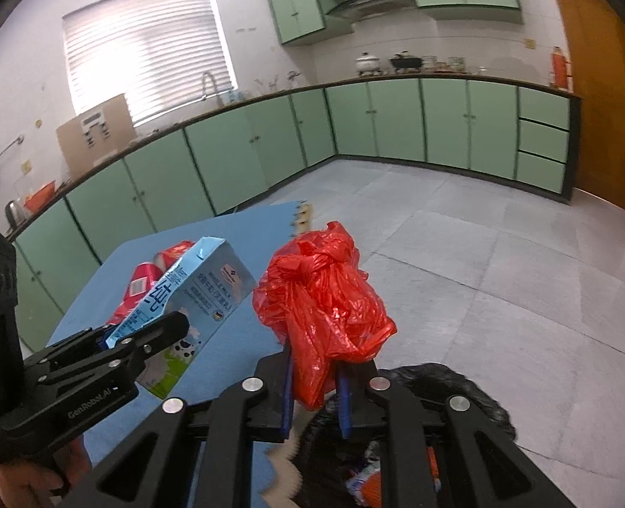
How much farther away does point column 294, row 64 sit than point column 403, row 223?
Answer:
About 1.01 meters further away.
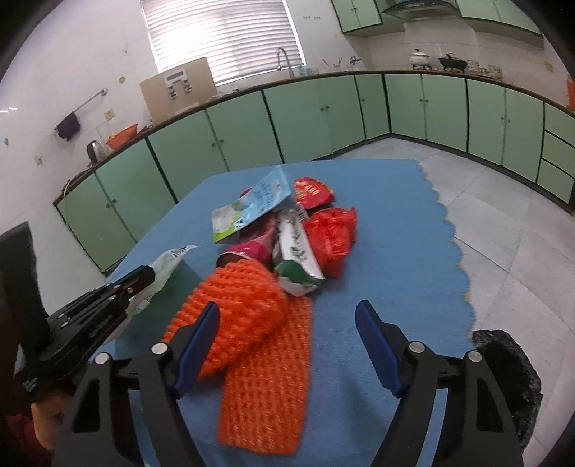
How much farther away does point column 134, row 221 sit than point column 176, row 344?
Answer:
About 1.23 meters further away.
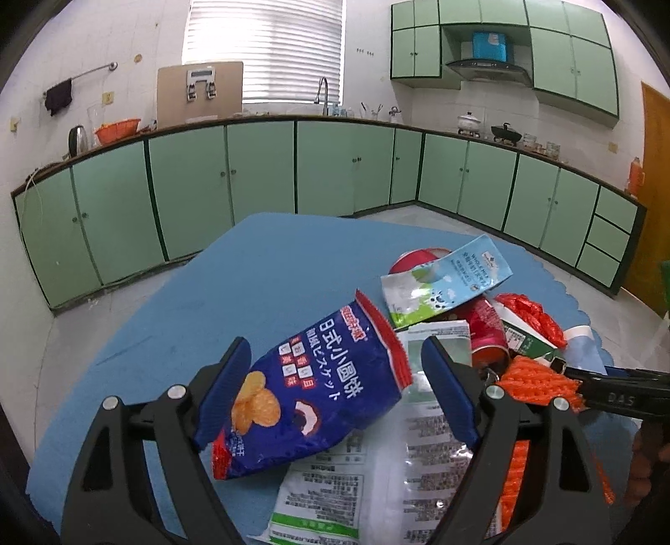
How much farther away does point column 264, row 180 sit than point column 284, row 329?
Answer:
About 1.16 meters further away.
